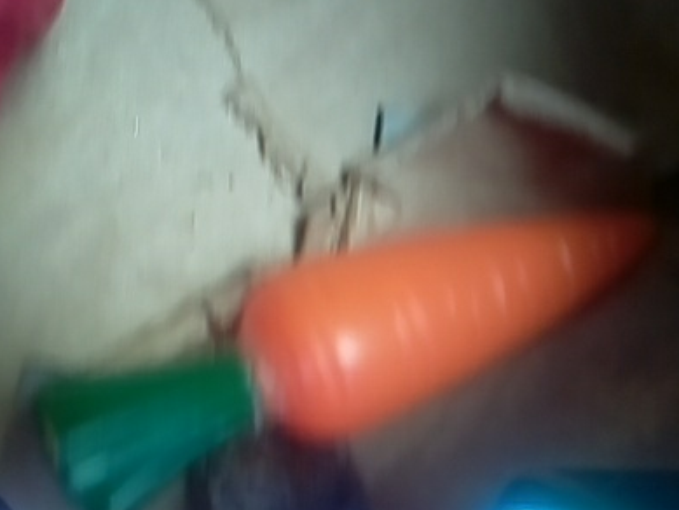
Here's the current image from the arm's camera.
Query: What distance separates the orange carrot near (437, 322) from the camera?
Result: 9.6 cm
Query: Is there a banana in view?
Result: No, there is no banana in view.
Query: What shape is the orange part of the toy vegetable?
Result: a long, tapered cone
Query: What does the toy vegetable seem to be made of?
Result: shiny plastic
